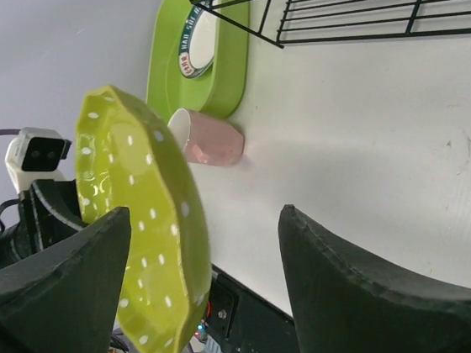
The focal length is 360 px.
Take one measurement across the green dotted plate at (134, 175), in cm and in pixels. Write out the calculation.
True size ≈ 17.7 cm
Edge pixels: (99, 89), (188, 341)
Apparent size = sqrt((188 - 99)^2 + (341 - 89)^2) = 267 px
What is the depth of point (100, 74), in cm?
80.0
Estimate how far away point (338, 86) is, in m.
0.457
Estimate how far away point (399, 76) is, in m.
0.388
